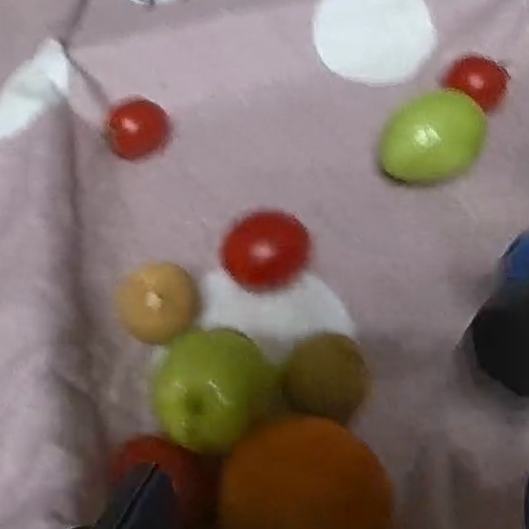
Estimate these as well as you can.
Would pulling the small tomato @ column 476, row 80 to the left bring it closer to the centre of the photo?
Yes

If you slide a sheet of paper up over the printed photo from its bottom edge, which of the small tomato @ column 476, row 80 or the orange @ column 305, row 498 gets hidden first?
The orange

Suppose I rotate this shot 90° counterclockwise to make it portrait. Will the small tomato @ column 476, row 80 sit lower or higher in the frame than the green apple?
Higher

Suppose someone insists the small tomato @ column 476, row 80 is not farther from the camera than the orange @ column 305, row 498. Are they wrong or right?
Wrong

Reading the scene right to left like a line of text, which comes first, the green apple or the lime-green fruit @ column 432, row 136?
The lime-green fruit

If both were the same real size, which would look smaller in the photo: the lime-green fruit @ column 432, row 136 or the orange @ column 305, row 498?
The lime-green fruit

